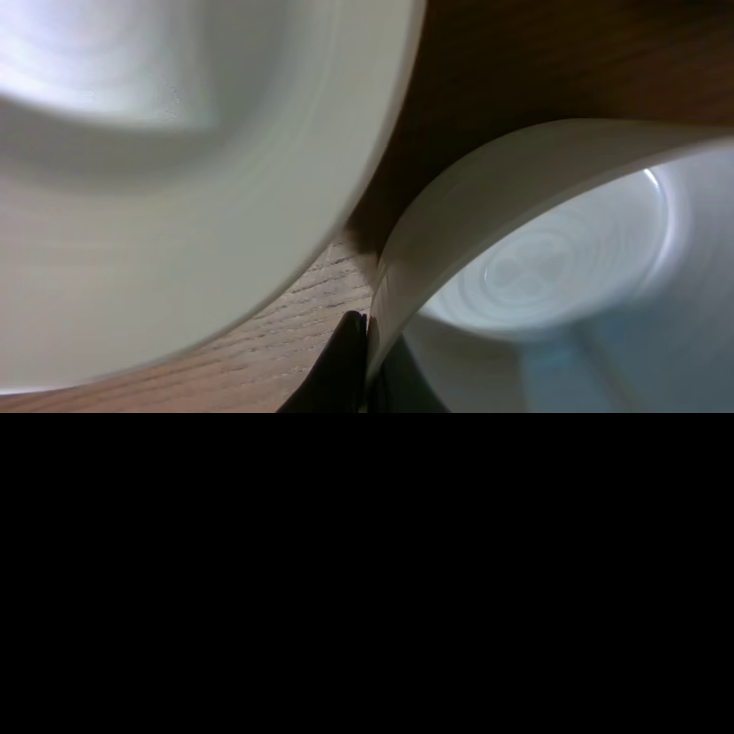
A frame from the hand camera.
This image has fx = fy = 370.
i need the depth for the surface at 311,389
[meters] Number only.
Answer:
0.062
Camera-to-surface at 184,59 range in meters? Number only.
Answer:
0.080
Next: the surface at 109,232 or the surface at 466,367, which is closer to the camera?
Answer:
surface at 109,232
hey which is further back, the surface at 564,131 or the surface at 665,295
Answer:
surface at 665,295
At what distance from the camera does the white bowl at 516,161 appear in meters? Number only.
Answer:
0.083
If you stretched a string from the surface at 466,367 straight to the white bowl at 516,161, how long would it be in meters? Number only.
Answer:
0.074
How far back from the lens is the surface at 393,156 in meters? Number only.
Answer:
0.097
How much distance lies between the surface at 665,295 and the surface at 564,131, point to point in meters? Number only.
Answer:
0.070
